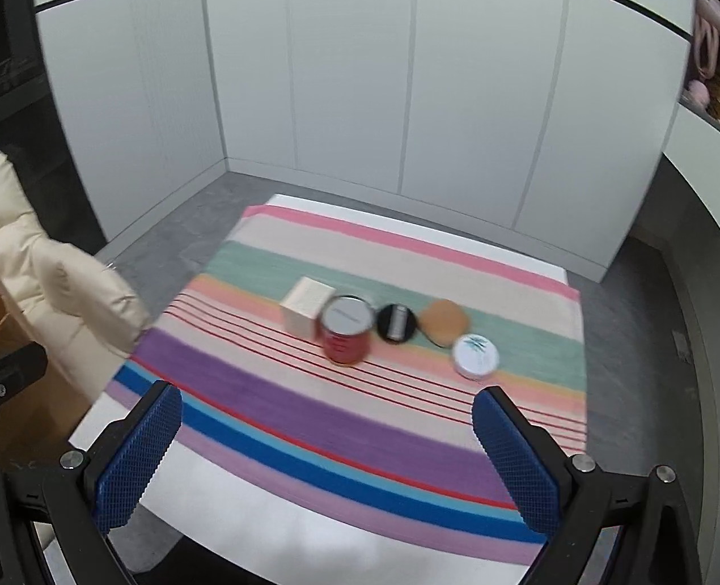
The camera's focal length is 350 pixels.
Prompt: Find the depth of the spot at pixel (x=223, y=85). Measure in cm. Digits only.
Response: 127.6

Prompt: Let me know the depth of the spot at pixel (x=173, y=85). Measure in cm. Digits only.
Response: 108.4

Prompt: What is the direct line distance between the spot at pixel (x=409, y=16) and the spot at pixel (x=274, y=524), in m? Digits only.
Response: 1.256

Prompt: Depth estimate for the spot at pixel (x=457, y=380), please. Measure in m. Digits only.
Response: 0.385

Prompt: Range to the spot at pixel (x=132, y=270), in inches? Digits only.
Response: 43.8

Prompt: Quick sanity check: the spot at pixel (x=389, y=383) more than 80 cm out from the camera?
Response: no

